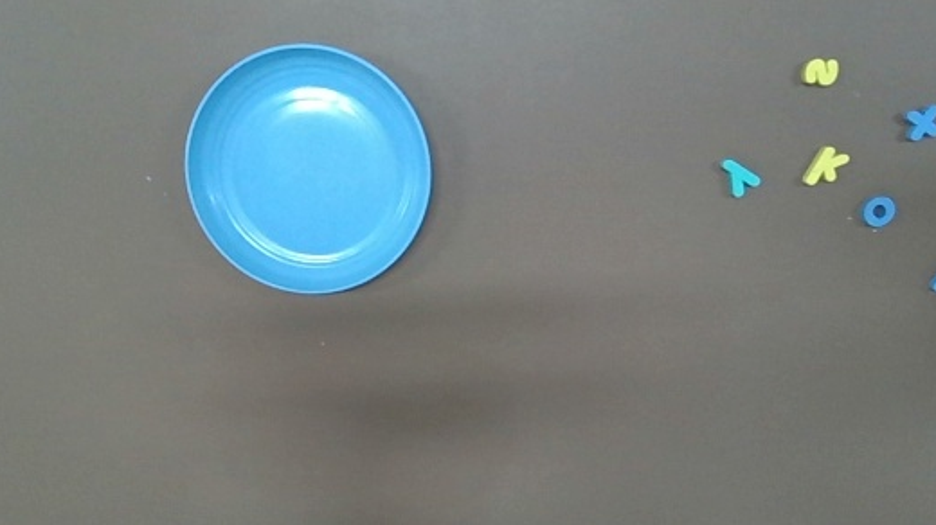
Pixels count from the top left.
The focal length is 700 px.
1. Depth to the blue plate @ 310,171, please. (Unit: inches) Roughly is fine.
22 inches
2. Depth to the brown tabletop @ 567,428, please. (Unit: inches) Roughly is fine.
25 inches
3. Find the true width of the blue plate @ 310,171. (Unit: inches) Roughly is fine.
8 inches
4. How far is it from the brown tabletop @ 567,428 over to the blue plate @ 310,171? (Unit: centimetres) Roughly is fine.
32 centimetres
